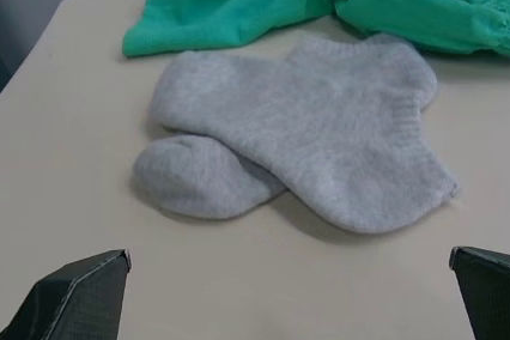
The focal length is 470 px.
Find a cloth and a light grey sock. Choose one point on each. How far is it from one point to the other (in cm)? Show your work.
Cloth: at (211, 5), depth: about 36.2 cm
Light grey sock: at (195, 177), depth: about 21.7 cm
Gap in the image plane: about 14.8 cm
Depth gap = 36.2 - 21.7 = 14.5 cm
Distance = sqrt(gap in the image plane^2 + depth gap^2) = sqrt(14.8^2 + 14.5^2) = 20.7 cm
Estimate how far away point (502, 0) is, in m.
0.290
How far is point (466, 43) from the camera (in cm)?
27.7
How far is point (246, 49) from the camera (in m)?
0.334
